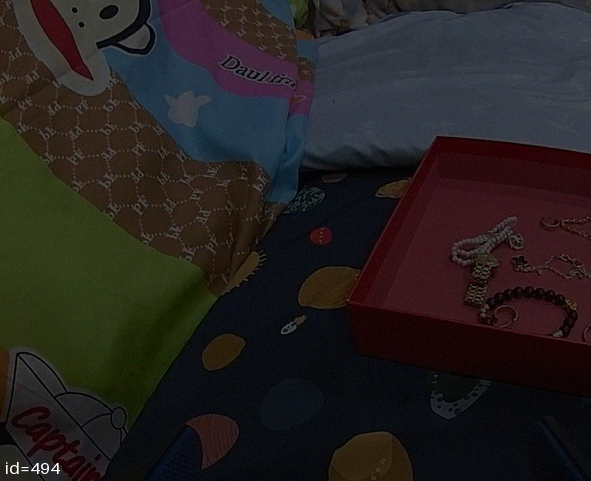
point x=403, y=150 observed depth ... 0.413 m
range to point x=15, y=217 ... 0.250 m
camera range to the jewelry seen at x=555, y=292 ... 0.254 m
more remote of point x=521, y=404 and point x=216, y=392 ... Point x=216, y=392
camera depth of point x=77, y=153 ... 0.326 m
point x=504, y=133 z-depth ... 0.399 m
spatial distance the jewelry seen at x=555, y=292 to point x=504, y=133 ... 0.216 m
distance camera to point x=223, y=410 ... 0.250 m
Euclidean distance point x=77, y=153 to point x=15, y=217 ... 0.096 m
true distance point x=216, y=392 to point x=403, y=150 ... 0.298 m
